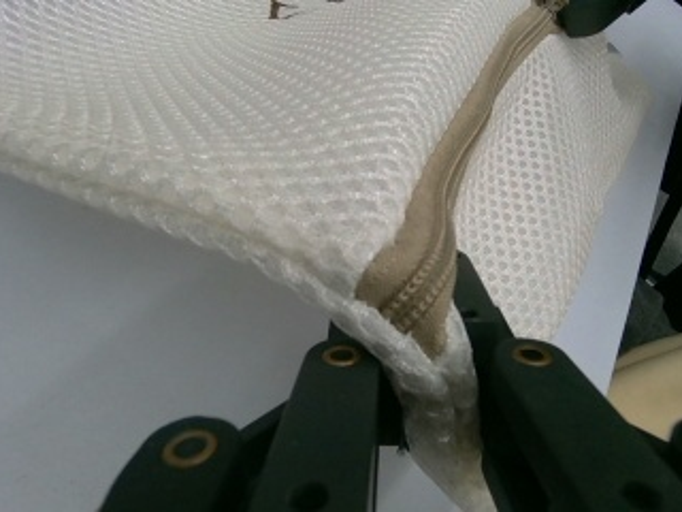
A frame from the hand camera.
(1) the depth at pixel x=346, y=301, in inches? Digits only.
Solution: 2.9
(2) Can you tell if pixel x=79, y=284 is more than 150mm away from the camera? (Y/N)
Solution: N
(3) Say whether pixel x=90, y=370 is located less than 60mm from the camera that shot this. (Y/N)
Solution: N
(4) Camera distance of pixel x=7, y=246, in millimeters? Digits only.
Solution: 119
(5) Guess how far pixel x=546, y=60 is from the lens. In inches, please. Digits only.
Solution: 6.6
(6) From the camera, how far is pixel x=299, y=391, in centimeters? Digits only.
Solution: 6.3
